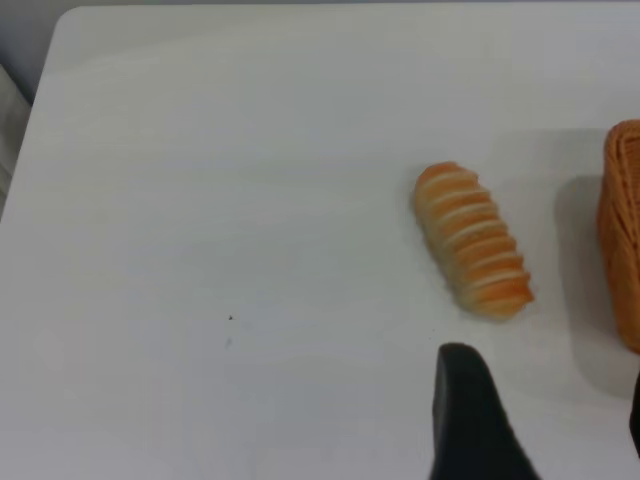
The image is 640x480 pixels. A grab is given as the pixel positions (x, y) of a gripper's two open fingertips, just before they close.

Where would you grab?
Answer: [[423, 256], [512, 230]]

